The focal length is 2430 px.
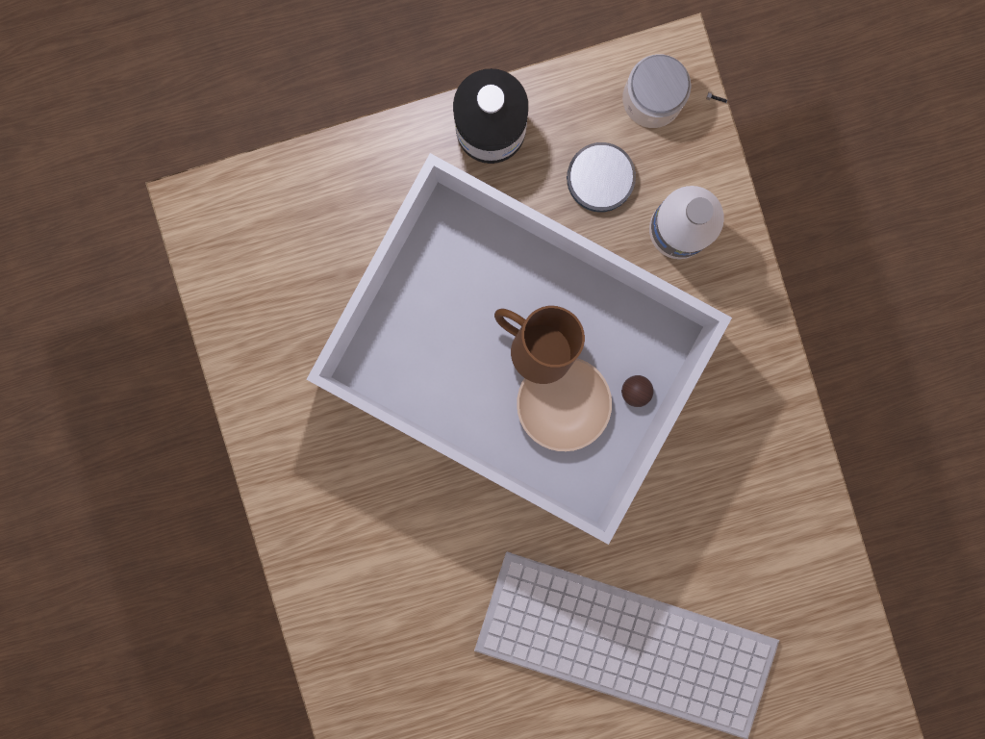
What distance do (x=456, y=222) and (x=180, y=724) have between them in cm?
128.4

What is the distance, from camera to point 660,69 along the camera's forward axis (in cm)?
290.6

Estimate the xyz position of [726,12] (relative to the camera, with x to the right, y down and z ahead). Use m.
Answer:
(0.384, -0.584, 3.980)

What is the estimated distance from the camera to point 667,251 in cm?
298.2

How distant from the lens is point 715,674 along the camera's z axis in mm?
3026

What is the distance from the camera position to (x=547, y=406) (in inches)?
119.56

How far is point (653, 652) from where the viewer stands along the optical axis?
3023 millimetres

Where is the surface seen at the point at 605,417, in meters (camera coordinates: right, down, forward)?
(0.140, 0.059, 3.017)

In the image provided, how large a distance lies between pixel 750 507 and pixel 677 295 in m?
0.35

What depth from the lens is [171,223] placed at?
3.05 metres

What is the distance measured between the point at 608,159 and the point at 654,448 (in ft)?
1.32

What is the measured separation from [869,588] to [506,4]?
135.7 cm

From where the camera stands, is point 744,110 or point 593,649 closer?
point 593,649

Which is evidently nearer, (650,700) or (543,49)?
(650,700)

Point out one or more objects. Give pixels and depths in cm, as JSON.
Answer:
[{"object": "can", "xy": [601, 177], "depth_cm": 301.2}, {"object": "jar", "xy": [656, 90], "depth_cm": 290.6}]

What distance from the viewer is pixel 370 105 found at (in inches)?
156.60

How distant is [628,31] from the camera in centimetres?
397.9
